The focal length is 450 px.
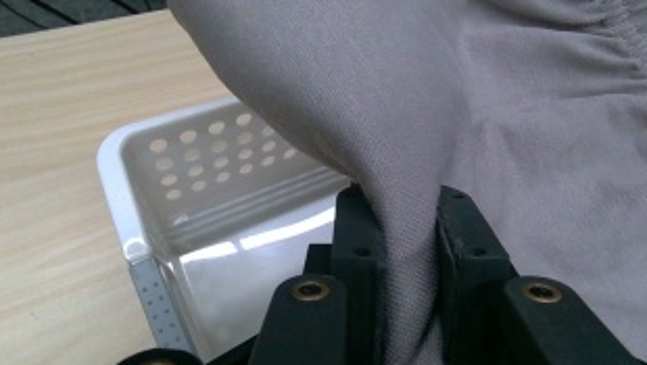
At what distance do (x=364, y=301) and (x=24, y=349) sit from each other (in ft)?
0.776

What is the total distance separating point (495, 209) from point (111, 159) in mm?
164

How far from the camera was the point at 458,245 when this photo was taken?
0.080 m

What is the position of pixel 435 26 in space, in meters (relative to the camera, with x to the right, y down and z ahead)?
(0.038, -0.052, 0.151)

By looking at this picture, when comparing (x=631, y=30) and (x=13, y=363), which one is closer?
(x=631, y=30)

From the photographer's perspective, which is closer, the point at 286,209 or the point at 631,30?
the point at 631,30

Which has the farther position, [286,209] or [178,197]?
[286,209]

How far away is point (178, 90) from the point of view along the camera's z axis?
336 mm

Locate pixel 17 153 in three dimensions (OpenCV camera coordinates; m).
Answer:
(-0.187, -0.018, 0.296)

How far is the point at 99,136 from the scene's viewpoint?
30.9 centimetres

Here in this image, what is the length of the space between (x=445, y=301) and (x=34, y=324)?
0.245m

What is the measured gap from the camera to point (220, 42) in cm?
10.4

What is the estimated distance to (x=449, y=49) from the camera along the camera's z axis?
0.509 ft

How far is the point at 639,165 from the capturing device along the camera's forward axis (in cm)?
15.1

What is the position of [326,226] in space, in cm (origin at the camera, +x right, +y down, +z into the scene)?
(0.3, 2.9, 29.6)

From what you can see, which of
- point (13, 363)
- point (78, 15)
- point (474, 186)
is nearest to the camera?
point (474, 186)

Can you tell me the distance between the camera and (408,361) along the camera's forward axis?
80 mm

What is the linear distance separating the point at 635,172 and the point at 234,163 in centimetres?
19.9

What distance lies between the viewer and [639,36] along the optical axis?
157 millimetres

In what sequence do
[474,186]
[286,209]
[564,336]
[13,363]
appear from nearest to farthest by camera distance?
[564,336] < [474,186] < [13,363] < [286,209]

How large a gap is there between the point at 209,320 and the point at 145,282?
0.272 feet

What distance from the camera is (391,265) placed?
8.7 centimetres

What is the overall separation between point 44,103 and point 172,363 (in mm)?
310
